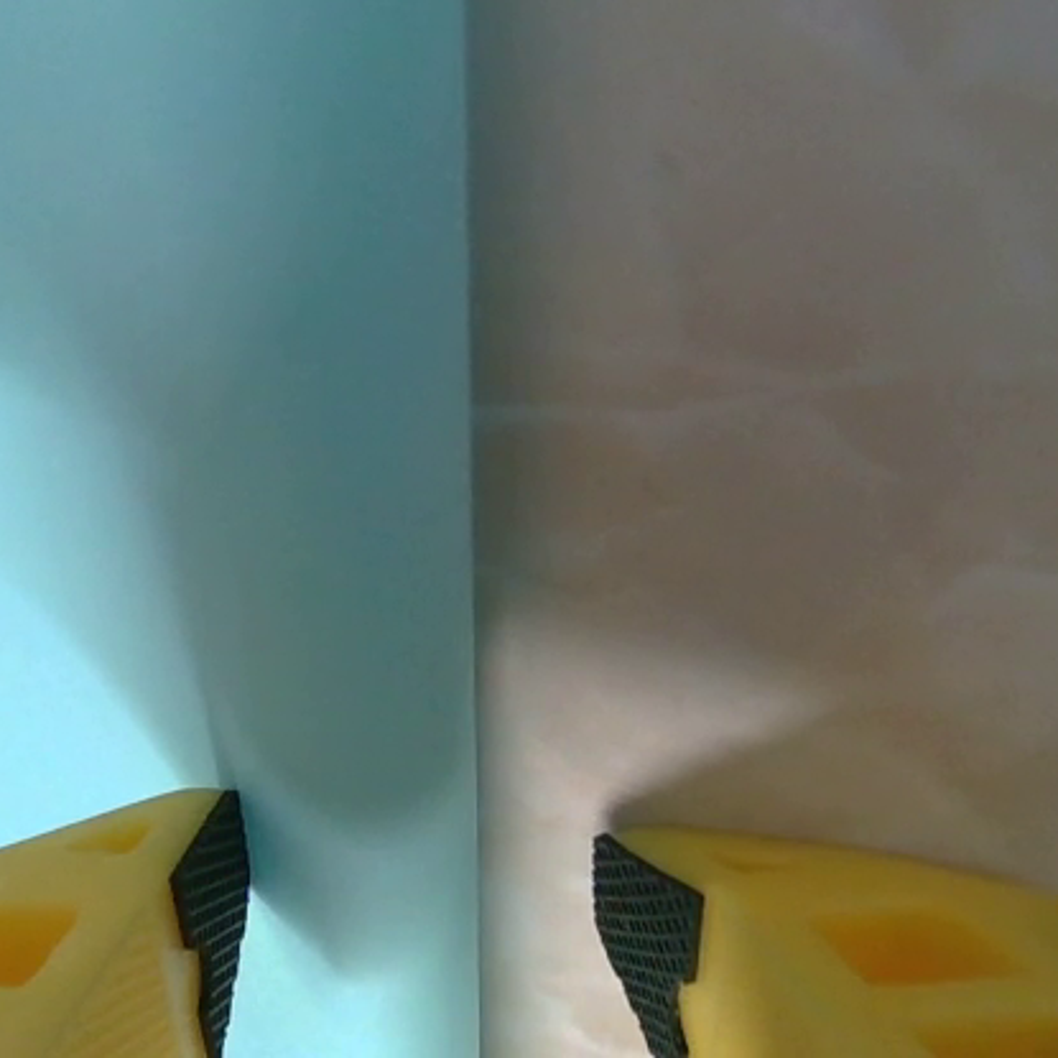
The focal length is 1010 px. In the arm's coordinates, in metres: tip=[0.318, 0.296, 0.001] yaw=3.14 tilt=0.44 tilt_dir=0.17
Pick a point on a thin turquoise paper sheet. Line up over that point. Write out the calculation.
Thin turquoise paper sheet: at (67, 138)
Spot straight below the gripper: (450, 836)
Error right in the image ≈ -0.029 m
Error up in the image ≈ 0.061 m
Image right, in the arm's axes = (cos(yaw), sin(yaw)) = (cos(3.14), sin(3.14)) = (-1.000, 0.002)
Image up, in the arm's axes = (-sin(yaw), cos(yaw)) = (-0.002, -1.000)
Move = error right · image right + error up · image up = -0.029 · (-1.000, 0.002) + 0.061 · (-0.002, -1.000) = (0.029, -0.061) m
New position = tip + move = (0.318, 0.296) + (0.029, -0.061) = (0.347, 0.235) m
Length of the move = √(0.029² + (-0.061)²) = 0.068 m
Lined up already (within 0.02 m)? 0.068 ≥ 0.02, so no
